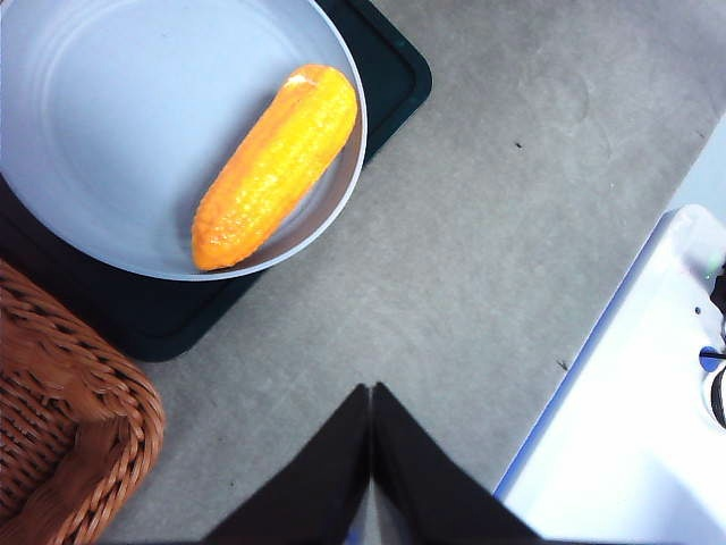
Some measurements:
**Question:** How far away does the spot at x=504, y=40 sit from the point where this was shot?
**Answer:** It's 0.402 metres away.

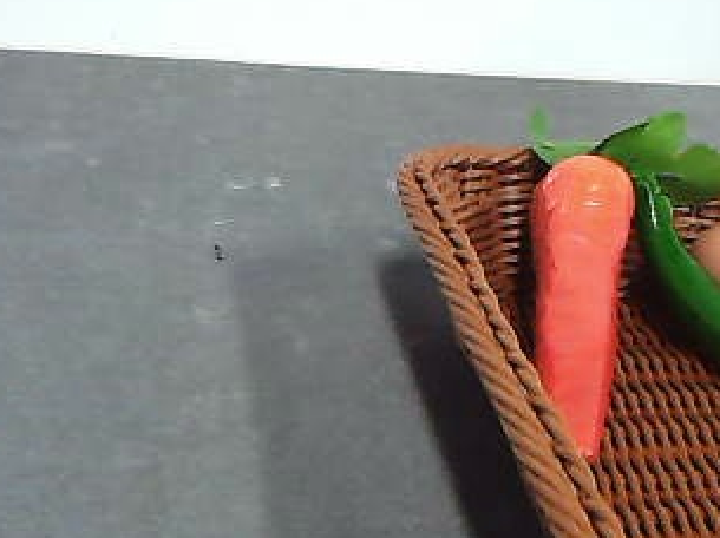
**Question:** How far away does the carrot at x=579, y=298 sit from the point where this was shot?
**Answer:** It's 0.363 metres away.

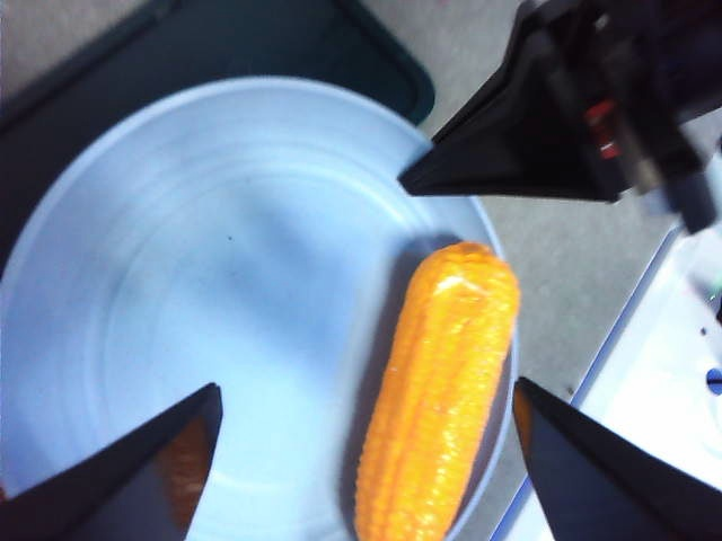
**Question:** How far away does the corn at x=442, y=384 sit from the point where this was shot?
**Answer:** It's 0.219 metres away.

